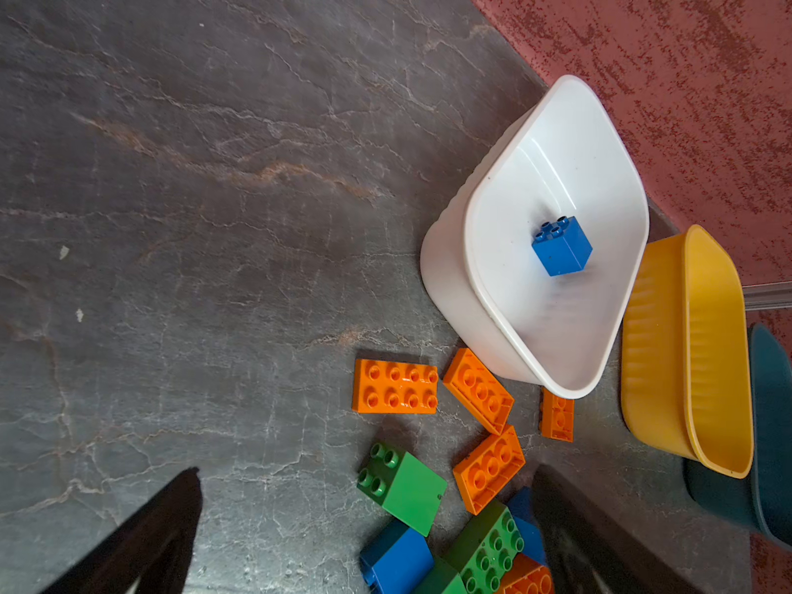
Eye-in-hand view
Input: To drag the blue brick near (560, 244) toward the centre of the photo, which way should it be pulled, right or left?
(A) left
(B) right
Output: (A)
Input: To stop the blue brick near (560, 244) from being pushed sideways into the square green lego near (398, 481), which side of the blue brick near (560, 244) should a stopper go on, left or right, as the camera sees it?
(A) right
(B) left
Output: (B)
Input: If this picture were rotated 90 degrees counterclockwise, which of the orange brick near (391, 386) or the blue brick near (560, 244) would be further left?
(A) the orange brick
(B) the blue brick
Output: (B)
